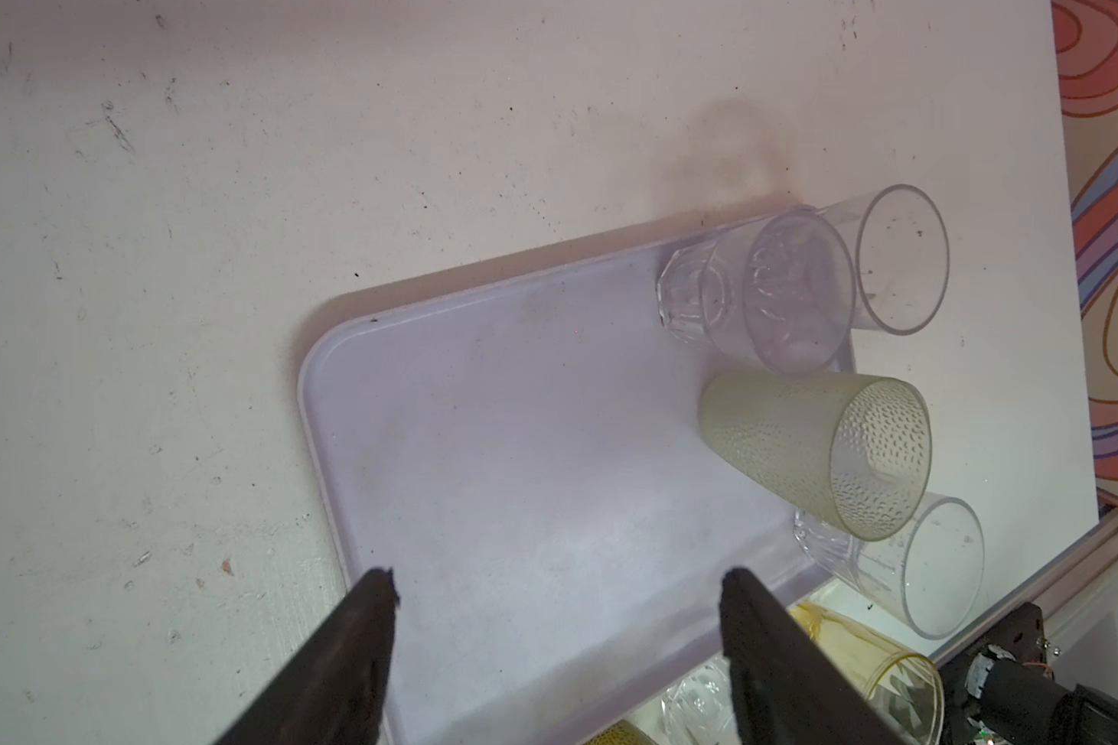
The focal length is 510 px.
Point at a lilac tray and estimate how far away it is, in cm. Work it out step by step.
Location: (519, 473)
Edge pixels: (504, 282), (623, 714)
Size in pixels = √((623 - 504)² + (714 - 282)²) = 448 px
Real size ≈ 27.0 cm
Depth = focal length · real size / size in pixels = 510 · 27.0 / 448 = 30.7 cm
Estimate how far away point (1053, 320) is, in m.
0.536
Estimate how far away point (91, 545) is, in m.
0.231
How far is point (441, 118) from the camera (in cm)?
28.7
